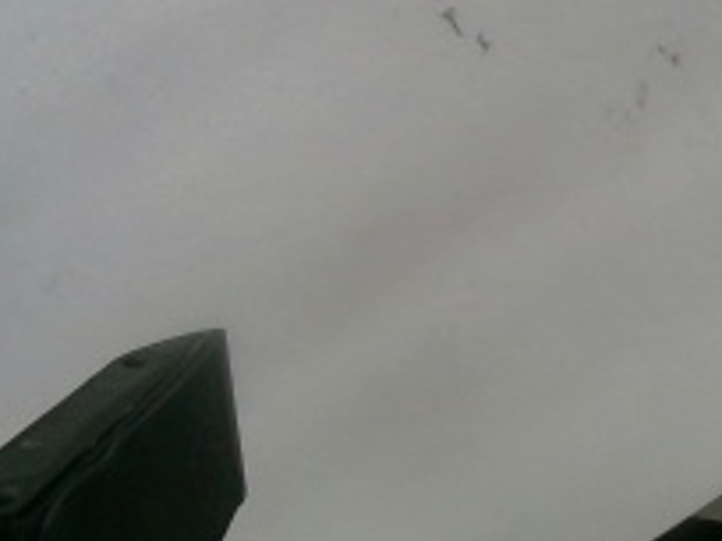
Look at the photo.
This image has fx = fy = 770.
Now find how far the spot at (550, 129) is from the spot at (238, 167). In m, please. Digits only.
0.085
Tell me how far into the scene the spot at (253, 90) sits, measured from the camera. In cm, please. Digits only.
21.4
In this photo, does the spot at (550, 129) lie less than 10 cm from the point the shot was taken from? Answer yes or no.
No
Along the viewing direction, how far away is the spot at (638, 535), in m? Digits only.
0.226
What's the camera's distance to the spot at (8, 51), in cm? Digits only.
21.8
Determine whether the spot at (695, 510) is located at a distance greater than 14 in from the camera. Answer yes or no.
No
